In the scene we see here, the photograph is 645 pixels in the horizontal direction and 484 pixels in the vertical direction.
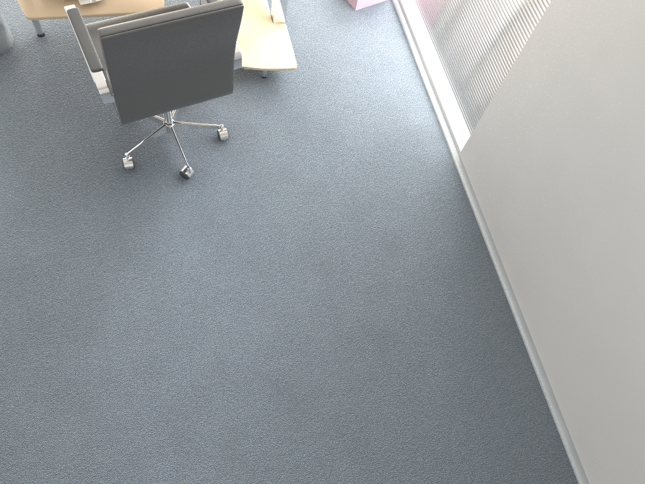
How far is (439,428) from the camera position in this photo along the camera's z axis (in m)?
2.39

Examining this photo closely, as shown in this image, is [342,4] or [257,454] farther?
[342,4]

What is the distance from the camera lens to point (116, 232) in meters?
2.59

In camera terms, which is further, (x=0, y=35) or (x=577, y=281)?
(x=0, y=35)

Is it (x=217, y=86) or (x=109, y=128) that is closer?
(x=217, y=86)

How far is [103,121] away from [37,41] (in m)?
0.66

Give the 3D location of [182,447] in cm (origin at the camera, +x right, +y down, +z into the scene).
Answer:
(-56, 82, 222)

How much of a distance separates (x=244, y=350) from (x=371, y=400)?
59 cm

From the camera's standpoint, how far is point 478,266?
9.10 feet

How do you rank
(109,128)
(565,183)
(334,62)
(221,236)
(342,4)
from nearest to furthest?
(565,183) → (221,236) → (109,128) → (334,62) → (342,4)

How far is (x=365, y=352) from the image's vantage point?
250 centimetres

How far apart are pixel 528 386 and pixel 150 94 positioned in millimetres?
2055

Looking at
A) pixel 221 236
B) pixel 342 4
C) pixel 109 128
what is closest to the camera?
pixel 221 236

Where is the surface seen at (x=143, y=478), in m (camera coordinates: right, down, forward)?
(-0.69, 0.91, 2.15)

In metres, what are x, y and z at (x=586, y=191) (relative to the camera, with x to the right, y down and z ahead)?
(1.00, -0.19, 2.11)

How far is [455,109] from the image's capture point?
10.3ft

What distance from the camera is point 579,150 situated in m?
2.12

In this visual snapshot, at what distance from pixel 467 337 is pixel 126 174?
182 cm

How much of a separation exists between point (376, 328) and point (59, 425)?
4.49 feet

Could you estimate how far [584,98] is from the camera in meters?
2.05

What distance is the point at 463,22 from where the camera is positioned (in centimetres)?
293

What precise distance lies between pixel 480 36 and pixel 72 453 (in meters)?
2.62

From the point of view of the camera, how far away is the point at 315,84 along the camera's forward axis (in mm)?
3160
